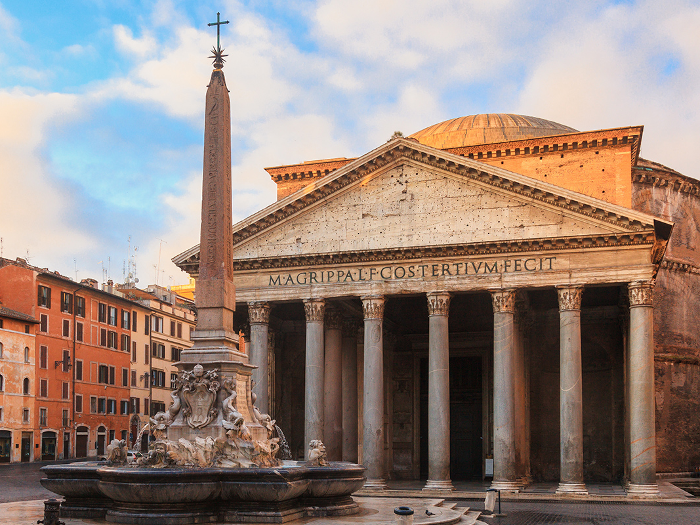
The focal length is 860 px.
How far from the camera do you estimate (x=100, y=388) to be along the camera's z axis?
155 feet

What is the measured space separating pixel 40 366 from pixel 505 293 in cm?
2685

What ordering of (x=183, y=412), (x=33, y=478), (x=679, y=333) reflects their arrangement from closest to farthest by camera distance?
(x=183, y=412) → (x=33, y=478) → (x=679, y=333)

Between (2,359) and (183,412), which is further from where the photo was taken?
(2,359)

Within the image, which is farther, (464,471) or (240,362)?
(464,471)

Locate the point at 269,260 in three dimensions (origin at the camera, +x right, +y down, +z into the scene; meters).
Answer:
(-2.55, -0.05, 27.14)

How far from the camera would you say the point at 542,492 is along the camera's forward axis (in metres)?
24.2

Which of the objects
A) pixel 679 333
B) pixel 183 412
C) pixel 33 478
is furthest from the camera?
pixel 679 333

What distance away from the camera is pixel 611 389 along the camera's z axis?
30321 mm

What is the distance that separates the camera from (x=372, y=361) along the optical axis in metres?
25.7

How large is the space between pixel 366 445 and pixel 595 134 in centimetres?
1420

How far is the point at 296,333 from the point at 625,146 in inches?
561

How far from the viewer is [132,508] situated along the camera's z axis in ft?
37.1

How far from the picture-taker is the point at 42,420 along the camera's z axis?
42.4 m

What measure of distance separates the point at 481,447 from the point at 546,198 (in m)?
11.4

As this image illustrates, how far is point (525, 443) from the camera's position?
2691cm

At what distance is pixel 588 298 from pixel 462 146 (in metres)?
8.13

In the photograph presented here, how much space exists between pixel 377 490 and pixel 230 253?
13364 mm

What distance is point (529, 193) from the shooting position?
24.8m

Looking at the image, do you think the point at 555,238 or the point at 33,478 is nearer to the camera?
the point at 555,238

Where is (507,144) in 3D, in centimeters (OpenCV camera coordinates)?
(600, -451, 3272)

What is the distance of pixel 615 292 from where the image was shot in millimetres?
28448

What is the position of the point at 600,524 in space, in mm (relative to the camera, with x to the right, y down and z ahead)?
(4916, 5141, 16839)
